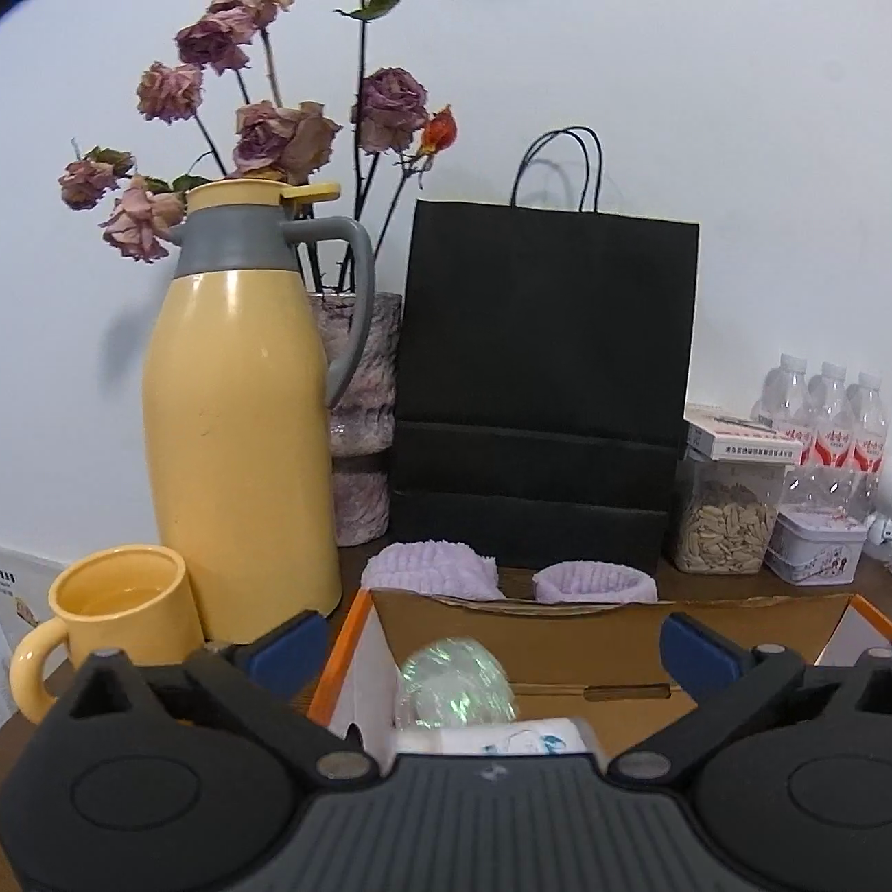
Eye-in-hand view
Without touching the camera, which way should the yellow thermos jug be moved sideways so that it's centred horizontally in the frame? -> right
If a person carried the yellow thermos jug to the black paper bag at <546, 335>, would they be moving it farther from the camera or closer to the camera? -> farther
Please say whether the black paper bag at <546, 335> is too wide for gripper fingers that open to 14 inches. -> no
